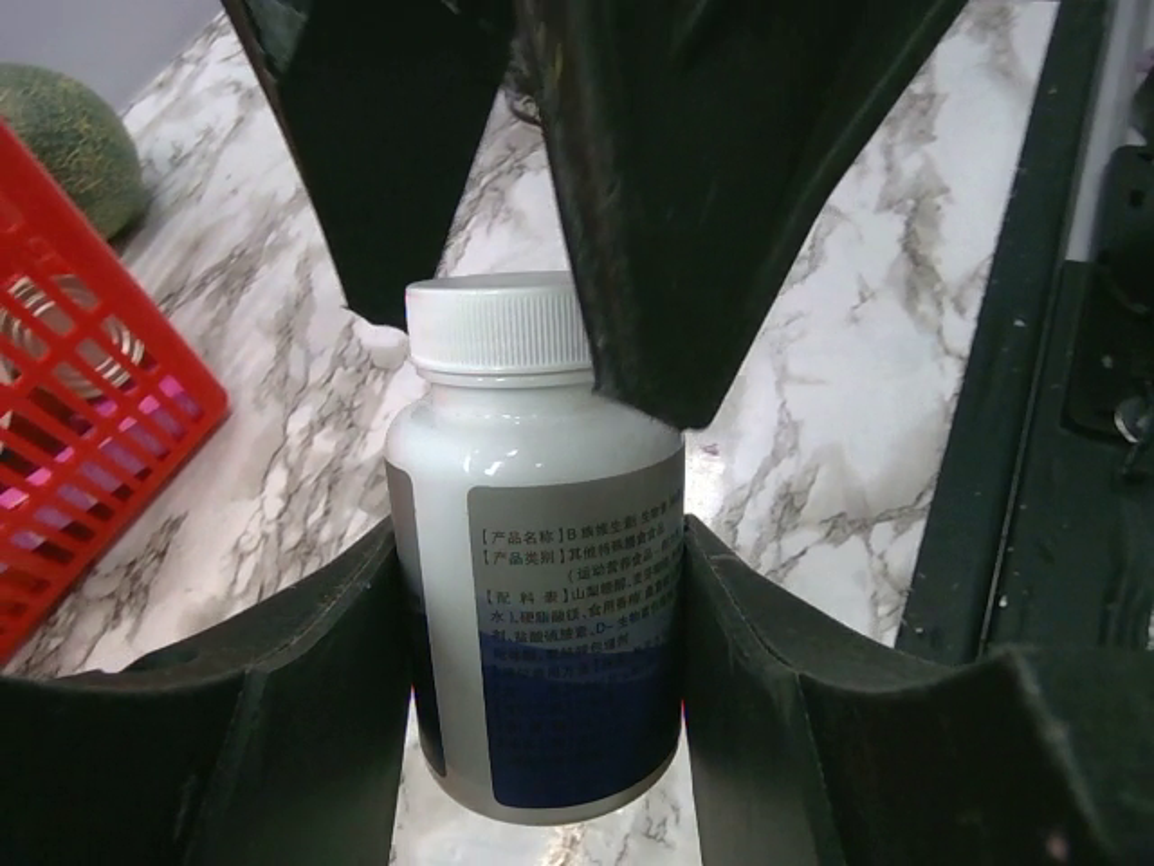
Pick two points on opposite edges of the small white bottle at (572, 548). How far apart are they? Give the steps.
Real size ≈ 4.4 cm
Endpoints: (399, 548), (680, 548)
Size in the image = 680 - 399 = 281 px
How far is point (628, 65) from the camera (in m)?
0.06
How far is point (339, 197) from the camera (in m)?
0.13
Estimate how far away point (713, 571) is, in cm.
10.8
